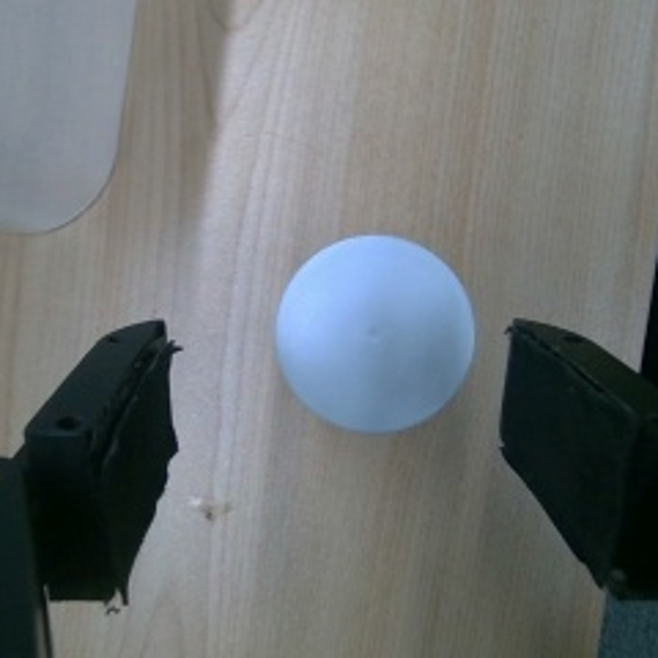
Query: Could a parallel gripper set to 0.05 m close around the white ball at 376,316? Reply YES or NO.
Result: YES.
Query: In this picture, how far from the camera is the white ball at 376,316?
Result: Approximately 12.1 cm.
